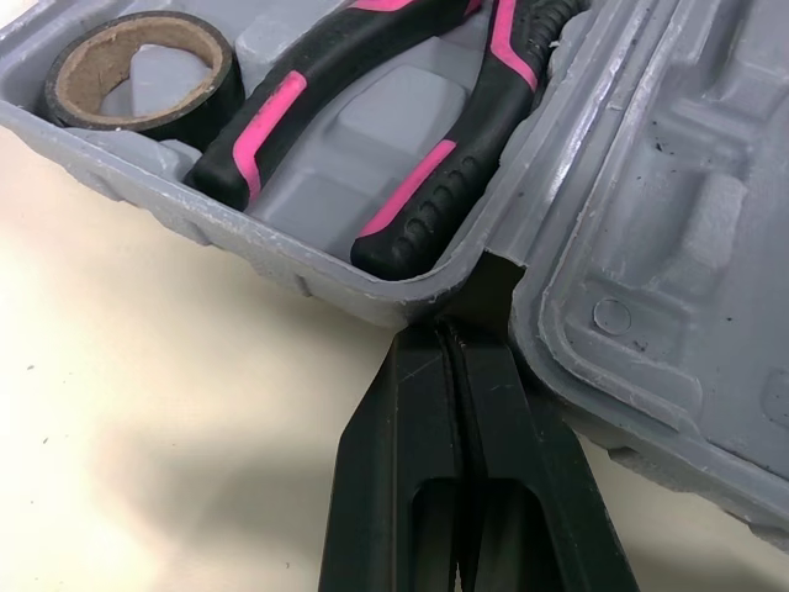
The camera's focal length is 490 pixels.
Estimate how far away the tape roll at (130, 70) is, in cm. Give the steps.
Physical size ≈ 4.5 cm
Opposite edges: (58, 58), (243, 90)
Size in pixels = √((243 − 58)² + (90 − 58)²) = 188 px
Depth = focal length × physical size ÷ size in pixels = 490 × 4.5 ÷ 188 = 11.7 cm
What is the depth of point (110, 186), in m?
0.104
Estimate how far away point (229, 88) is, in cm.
11.5
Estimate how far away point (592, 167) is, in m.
0.098
